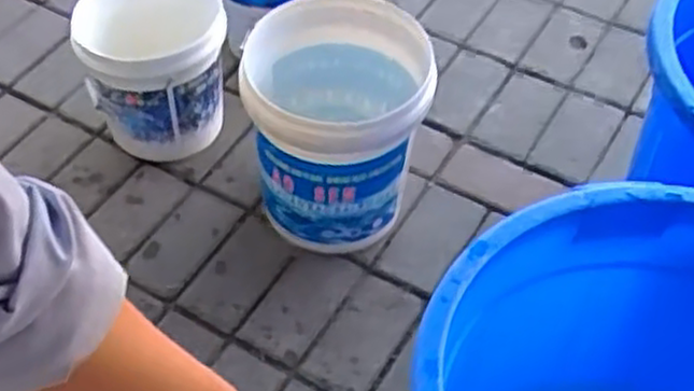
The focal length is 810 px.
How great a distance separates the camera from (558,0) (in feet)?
6.896

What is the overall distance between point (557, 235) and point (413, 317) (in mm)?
523

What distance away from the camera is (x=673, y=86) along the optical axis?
1.023 metres

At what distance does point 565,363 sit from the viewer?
1.023m

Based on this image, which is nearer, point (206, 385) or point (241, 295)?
point (206, 385)

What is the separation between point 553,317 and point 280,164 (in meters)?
0.532

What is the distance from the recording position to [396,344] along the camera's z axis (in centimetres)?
141.2

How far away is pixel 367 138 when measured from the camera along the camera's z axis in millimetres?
1291

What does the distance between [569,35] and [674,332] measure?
1282 mm

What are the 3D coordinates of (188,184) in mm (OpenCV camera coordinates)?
(-316, -18, 1610)

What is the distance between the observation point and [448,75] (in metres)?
1.959

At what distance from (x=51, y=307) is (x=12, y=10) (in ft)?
5.708

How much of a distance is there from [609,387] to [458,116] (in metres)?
1.028

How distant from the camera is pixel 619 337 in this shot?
1.016 meters

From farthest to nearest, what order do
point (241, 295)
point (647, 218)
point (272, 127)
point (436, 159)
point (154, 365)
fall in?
1. point (436, 159)
2. point (241, 295)
3. point (272, 127)
4. point (647, 218)
5. point (154, 365)

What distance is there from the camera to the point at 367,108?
152.8cm

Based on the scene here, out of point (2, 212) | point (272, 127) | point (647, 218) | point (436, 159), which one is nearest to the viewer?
point (2, 212)

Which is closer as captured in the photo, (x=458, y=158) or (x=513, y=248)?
(x=513, y=248)

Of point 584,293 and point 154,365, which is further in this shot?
point 584,293

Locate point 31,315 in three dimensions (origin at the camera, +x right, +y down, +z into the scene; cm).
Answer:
(-14.7, 5.6, 36.5)

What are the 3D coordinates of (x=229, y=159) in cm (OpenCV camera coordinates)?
(-23.8, -6.8, 163.9)

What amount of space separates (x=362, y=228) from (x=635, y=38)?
877 mm

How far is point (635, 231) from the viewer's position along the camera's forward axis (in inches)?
38.09
